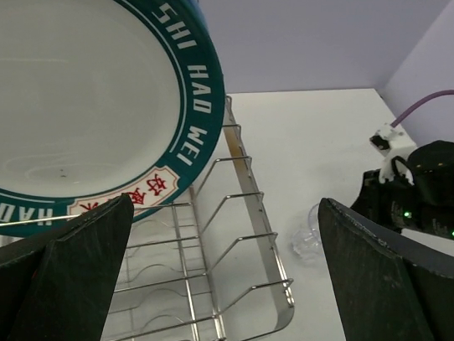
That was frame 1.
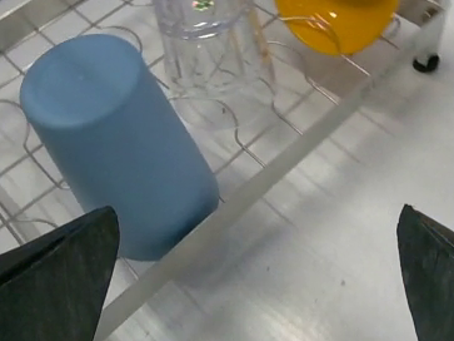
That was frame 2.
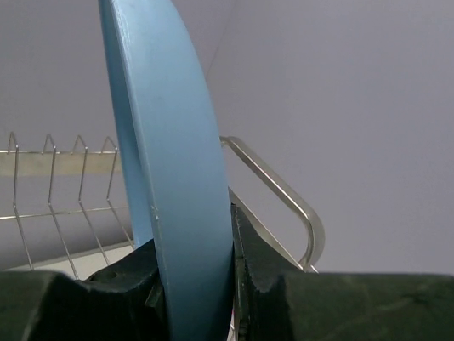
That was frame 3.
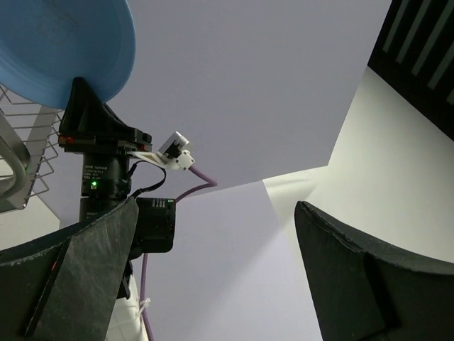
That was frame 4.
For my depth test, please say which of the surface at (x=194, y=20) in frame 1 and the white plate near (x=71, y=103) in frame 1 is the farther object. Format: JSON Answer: {"estimate": "white plate near (x=71, y=103) in frame 1"}
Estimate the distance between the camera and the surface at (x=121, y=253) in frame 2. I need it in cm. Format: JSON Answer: {"estimate_cm": 31.3}
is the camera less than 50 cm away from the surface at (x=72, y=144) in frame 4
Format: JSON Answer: {"estimate": true}
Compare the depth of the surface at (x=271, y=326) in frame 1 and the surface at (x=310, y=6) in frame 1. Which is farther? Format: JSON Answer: {"estimate": "surface at (x=310, y=6) in frame 1"}
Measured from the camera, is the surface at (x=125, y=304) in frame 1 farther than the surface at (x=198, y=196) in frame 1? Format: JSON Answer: {"estimate": false}
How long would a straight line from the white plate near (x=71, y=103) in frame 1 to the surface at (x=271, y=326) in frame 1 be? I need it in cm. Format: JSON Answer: {"estimate_cm": 48.5}
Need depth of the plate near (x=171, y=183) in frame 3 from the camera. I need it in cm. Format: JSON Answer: {"estimate_cm": 7.6}
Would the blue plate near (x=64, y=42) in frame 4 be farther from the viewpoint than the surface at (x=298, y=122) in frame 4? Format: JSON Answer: {"estimate": false}
